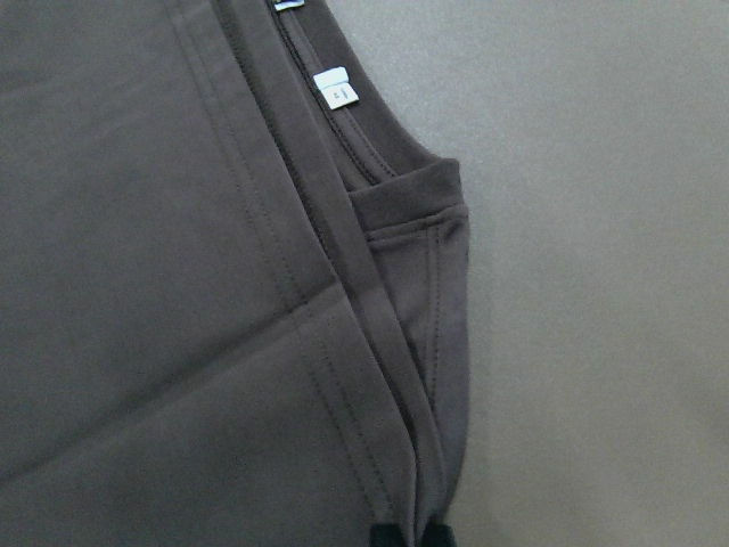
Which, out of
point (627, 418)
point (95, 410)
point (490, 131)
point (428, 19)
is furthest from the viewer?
point (428, 19)

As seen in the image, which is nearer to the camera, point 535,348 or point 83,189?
point 535,348

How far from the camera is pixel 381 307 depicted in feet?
0.595

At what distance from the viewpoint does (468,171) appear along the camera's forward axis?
19.7cm

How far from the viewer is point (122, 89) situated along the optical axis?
0.229 meters

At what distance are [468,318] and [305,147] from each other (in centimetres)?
9.1

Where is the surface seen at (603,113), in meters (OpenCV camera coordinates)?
(0.089, -0.060, 0.198)

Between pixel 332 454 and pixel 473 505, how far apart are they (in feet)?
0.150

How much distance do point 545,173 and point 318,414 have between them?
0.385 feet

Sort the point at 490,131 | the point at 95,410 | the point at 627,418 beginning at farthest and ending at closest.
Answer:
1. the point at 490,131
2. the point at 95,410
3. the point at 627,418

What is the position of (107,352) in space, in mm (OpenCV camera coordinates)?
(-92, 29, 188)

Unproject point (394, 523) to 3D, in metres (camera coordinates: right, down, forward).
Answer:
(0.009, 0.075, 0.158)

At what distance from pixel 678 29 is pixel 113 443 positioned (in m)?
0.261

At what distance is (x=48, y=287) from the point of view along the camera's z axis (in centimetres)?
20.0

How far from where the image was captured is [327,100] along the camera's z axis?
0.212 m

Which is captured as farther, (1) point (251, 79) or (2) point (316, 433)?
(1) point (251, 79)

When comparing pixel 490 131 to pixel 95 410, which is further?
pixel 490 131

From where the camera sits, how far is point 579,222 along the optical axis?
0.185 meters

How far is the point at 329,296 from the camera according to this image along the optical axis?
0.185 metres

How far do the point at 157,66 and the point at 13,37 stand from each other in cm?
8.2

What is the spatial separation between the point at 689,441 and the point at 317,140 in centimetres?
16.1

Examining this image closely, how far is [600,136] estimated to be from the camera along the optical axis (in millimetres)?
195

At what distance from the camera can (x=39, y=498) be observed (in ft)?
0.569
